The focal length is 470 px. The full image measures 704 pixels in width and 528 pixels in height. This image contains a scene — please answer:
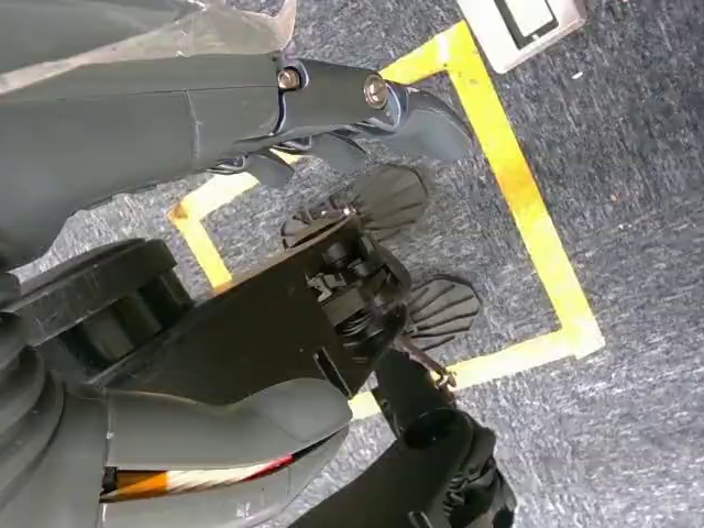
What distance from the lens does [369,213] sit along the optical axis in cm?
67.8

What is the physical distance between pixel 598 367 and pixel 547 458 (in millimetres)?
179

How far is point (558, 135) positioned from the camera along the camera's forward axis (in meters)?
0.591

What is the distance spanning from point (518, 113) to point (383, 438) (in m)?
0.549

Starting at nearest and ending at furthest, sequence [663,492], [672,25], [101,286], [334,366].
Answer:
[101,286], [334,366], [672,25], [663,492]

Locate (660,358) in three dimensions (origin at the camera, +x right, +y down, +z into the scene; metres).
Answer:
(0.425, 0.130, 0.646)

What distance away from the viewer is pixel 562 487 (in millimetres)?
751

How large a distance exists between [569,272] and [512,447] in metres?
0.308

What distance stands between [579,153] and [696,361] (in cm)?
32.9

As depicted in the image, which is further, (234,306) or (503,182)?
(503,182)

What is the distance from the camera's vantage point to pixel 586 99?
570 mm

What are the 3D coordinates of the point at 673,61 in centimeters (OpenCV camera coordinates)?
(36.8, -23.2, 53.8)

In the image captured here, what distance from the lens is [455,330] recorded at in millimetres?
705

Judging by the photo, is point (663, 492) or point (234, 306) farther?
point (663, 492)

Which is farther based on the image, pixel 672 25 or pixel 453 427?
pixel 672 25

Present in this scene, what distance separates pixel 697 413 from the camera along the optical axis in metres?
0.656

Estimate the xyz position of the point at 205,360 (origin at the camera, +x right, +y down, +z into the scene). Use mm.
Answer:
(-67, 44, 213)

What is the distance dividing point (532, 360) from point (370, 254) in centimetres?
49.3

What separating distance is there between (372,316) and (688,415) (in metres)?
0.612

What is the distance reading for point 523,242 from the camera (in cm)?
64.5

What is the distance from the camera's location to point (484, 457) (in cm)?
33.3

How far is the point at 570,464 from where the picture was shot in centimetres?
73.4

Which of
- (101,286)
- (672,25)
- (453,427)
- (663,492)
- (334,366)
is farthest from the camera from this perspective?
(663,492)
